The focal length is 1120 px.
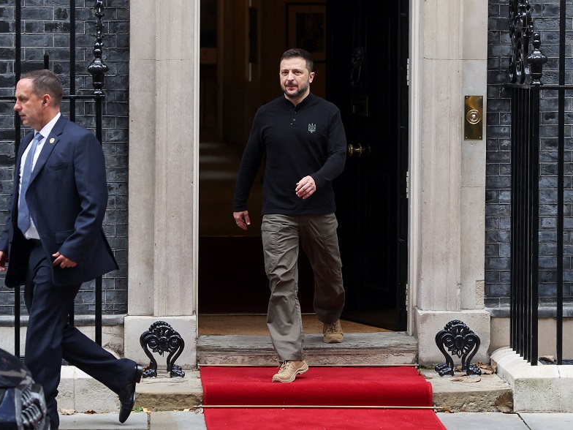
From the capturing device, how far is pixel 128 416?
6.19 m

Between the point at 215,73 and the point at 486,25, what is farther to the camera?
the point at 215,73

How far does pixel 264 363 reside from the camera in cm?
722

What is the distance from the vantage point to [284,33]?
19.4m

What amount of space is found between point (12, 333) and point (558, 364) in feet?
11.1

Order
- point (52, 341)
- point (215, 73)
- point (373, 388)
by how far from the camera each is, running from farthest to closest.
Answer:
1. point (215, 73)
2. point (373, 388)
3. point (52, 341)

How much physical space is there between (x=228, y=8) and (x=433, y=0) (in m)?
17.5

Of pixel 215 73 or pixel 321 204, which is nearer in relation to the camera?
pixel 321 204

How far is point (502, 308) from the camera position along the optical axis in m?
7.41

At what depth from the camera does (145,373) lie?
275 inches

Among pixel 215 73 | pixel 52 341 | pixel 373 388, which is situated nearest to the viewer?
pixel 52 341

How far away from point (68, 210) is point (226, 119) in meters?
18.9

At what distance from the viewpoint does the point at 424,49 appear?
281 inches

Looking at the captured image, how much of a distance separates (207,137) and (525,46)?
18.5m

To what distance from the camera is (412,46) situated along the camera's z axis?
7.33m

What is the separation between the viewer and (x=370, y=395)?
6721mm

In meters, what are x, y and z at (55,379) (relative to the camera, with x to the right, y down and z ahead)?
(-1.17, 0.84, 5.73)

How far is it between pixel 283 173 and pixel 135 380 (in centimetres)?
160

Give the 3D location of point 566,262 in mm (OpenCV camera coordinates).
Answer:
(1852, 317, 7448)

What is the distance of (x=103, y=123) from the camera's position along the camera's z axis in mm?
7120

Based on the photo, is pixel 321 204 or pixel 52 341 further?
pixel 321 204

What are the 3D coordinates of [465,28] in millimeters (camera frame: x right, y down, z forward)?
(1144, -1191, 7200)

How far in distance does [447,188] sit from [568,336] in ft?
4.28
